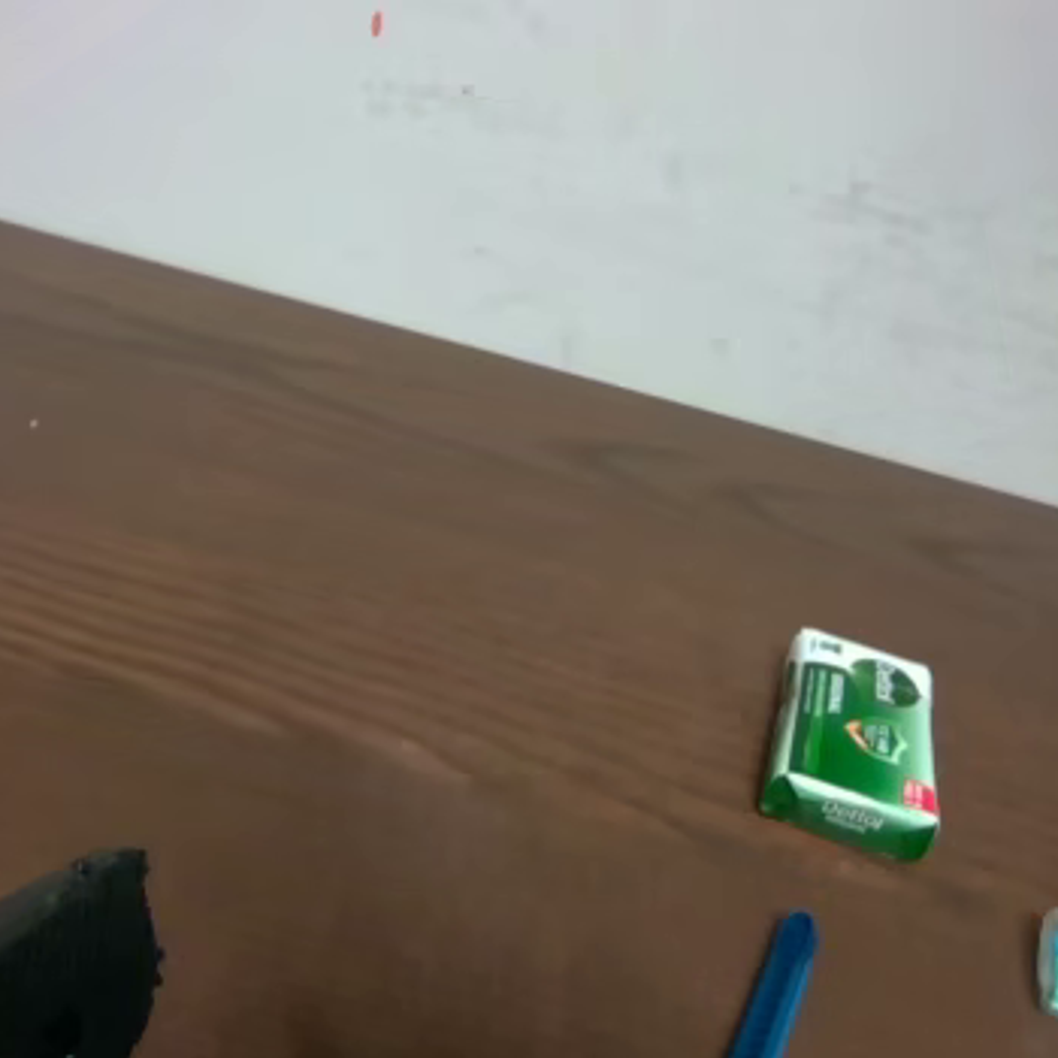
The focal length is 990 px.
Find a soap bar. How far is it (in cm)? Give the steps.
Position in the image: (847, 775)
Endpoints: (778, 727), (932, 761)
Span in the image = sqrt((932 - 778)^2 + (761 - 727)^2) = 158 px
Physical span: about 5.5 cm
Depth = focal length * physical span / span in the image = 990 * 5.5 / 158 = 34.5 cm
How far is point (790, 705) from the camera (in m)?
0.358
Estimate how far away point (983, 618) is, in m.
0.491
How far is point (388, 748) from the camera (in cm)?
32.8
